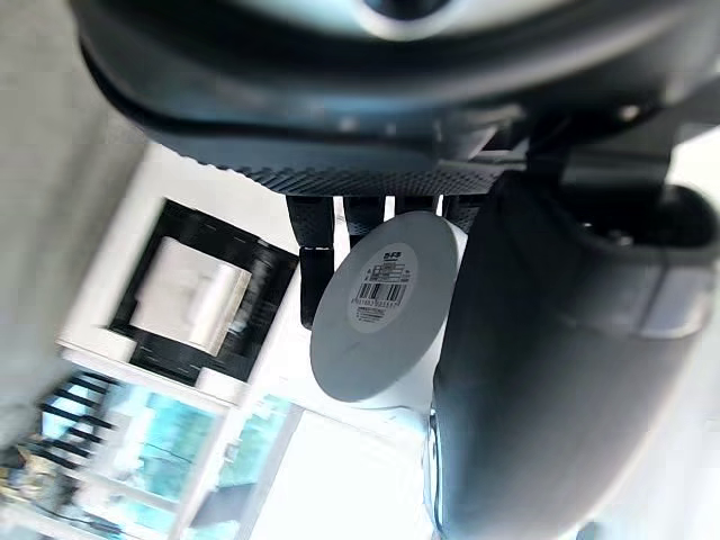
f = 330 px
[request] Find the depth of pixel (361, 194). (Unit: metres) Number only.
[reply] 0.100
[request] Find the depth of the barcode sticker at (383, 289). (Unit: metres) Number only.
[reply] 0.102
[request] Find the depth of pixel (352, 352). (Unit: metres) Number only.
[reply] 0.100
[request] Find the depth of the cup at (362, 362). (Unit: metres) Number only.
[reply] 0.095
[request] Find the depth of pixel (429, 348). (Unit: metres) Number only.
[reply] 0.080
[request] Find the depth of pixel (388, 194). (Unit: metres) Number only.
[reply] 0.094
